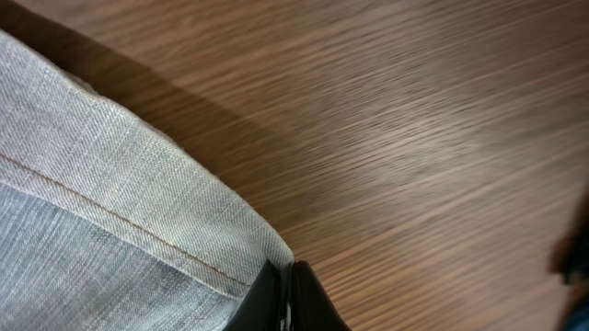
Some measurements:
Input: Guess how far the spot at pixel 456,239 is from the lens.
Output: 15.6 cm
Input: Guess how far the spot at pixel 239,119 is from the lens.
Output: 10.0 cm
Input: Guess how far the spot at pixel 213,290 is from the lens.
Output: 11.0 cm
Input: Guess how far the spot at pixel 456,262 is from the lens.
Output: 16.4 cm
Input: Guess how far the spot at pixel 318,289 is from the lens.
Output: 7.1 cm
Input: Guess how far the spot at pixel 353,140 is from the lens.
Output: 11.4 cm
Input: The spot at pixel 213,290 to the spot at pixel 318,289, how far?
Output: 5.6 cm
